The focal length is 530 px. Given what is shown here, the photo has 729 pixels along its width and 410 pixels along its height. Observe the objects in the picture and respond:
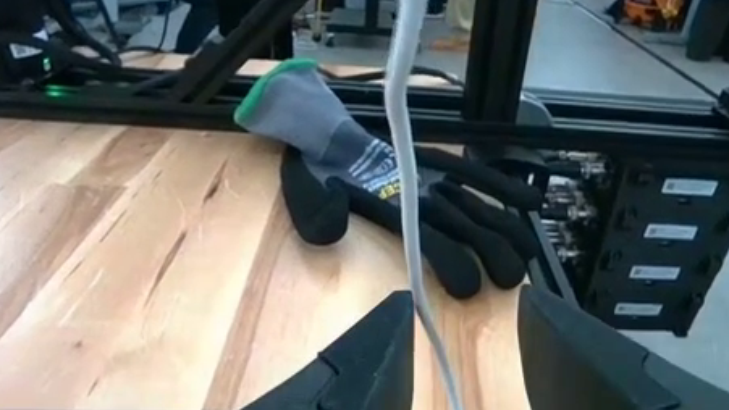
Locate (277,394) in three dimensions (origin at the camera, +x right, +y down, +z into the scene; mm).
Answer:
(-10, 23, 63)

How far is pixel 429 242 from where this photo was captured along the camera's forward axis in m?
0.27

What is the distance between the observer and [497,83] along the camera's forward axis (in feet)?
1.22

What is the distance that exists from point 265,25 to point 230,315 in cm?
21.8

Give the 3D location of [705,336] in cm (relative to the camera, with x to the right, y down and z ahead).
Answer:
(87.0, 33.6, 122.9)

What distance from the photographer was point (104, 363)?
21.2 centimetres

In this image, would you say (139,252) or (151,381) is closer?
(151,381)

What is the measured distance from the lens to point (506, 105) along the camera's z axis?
38.0cm

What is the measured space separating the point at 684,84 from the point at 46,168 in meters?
3.51

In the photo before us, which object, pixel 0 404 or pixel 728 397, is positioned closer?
pixel 728 397

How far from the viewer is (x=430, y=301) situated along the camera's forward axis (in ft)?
0.81

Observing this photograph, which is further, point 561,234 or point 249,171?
point 561,234

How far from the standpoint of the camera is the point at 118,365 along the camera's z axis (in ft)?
0.69

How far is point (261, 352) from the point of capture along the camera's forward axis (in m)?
0.22

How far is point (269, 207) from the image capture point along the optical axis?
0.31 m

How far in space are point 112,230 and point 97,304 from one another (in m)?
0.06

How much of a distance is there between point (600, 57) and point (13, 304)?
3.81 meters
